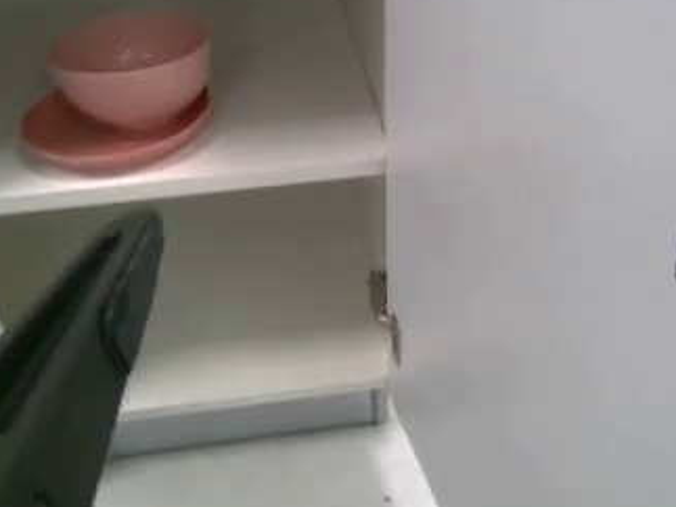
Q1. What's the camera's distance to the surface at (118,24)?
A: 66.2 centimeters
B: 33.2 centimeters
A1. A

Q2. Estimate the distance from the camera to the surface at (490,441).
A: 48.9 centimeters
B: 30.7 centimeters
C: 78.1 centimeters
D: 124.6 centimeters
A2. A

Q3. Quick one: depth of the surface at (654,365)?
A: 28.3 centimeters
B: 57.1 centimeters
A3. A

